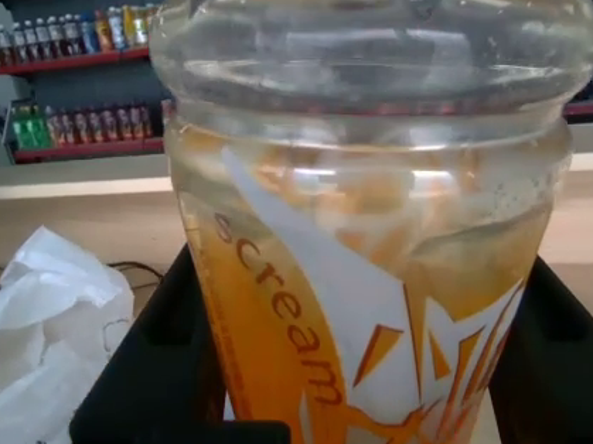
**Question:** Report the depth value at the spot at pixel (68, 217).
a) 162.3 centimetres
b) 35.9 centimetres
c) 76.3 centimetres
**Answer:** c

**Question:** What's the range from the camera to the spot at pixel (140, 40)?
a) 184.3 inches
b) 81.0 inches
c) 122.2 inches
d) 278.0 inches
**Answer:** b

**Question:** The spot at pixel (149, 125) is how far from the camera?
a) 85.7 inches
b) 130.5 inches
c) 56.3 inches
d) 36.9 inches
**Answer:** a

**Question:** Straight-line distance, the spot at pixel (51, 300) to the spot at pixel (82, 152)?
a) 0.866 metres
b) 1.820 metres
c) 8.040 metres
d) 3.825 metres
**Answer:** b

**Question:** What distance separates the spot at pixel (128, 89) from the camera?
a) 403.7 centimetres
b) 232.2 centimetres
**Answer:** b

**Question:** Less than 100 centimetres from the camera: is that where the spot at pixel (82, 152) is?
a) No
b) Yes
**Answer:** a

